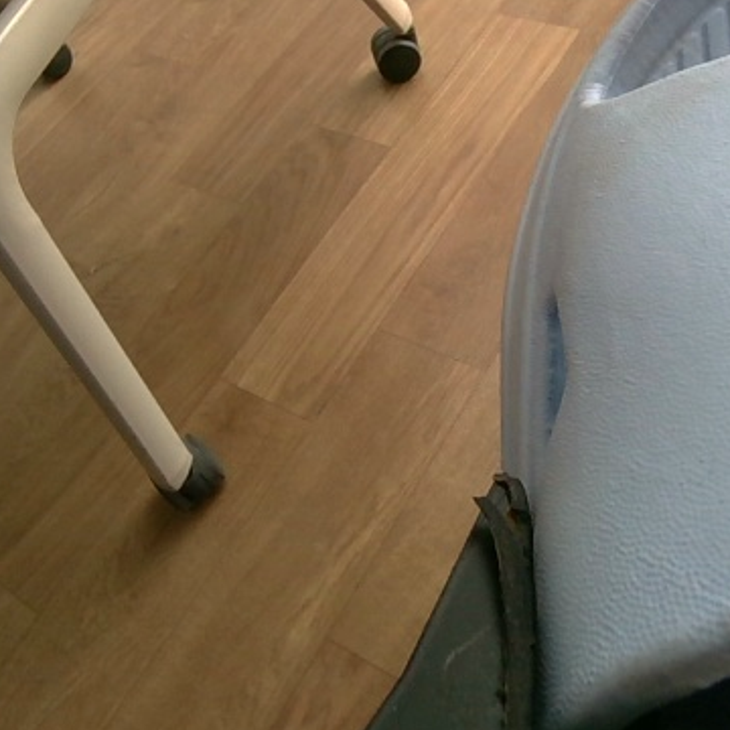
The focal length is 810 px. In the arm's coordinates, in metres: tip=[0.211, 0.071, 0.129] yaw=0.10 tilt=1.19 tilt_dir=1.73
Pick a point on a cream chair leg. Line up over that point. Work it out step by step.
Cream chair leg: pixel (29, 33)
Going straight down, the gripper lands at: (533, 498)
Gap right in the picture ≈ -0.254 m
Gap up in the picture ≈ 0.331 m
Picture right, in the arm's axes = (cos(yaw), sin(yaw)) = (cos(0.10), sin(0.10)) = (0.995, 0.100)
Picture up, in the arm's axes = (-sin(yaw), cos(yaw)) = (-0.100, 0.995)
Move = gap right × picture right + gap up × picture up = -0.254 × (0.995, 0.100) + 0.331 × (-0.100, 0.995) = (-0.286, 0.304) m
New position = tip + move = (0.211, 0.071) + (-0.286, 0.304) = (-0.075, 0.375) m
Length of the move = √((-0.286)² + 0.304²) = 0.417 m
Lined up to begin with (within 0.02 m)? 0.417 ≥ 0.02, so no
